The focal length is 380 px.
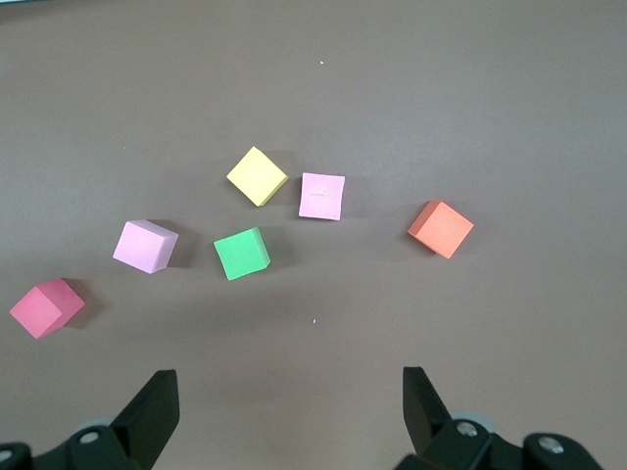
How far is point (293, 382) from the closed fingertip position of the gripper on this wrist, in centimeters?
50.6

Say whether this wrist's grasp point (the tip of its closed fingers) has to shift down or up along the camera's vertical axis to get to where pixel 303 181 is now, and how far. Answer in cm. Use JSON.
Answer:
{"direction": "up", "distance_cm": 13.8}

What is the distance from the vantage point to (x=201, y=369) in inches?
25.07

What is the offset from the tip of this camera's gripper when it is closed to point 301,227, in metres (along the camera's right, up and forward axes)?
(-0.013, 0.074, 0.443)

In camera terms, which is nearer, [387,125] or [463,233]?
[463,233]

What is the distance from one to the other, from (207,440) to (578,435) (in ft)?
2.06

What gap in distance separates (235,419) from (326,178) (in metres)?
0.44

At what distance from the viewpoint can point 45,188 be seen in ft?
2.01

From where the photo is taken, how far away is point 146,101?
0.59m

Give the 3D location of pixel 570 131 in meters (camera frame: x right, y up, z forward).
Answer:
(0.390, 0.161, 0.576)

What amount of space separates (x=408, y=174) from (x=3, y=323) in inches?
28.38

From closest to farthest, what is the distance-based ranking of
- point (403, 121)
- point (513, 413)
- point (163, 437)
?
point (163, 437) < point (403, 121) < point (513, 413)

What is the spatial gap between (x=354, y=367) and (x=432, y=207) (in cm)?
29.1

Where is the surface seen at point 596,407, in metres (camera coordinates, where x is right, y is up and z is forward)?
(0.464, -0.284, 0.622)

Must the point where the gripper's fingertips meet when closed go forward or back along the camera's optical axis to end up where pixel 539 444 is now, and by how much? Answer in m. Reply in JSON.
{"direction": "back", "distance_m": 0.069}

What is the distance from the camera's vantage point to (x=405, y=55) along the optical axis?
1.880ft

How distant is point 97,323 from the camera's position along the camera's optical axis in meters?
0.63

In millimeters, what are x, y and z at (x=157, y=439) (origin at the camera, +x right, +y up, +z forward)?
(-54, -70, 129)

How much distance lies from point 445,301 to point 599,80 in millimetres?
406

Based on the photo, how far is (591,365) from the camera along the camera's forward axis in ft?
2.02

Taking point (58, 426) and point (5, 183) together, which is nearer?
point (5, 183)

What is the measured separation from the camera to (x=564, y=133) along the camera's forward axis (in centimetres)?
57.6

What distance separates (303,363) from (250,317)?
117 mm

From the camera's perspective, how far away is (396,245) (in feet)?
1.98

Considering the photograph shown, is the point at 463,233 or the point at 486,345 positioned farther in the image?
the point at 486,345

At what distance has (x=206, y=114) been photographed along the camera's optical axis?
59.3 cm

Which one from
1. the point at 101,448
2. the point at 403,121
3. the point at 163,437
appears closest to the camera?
the point at 101,448
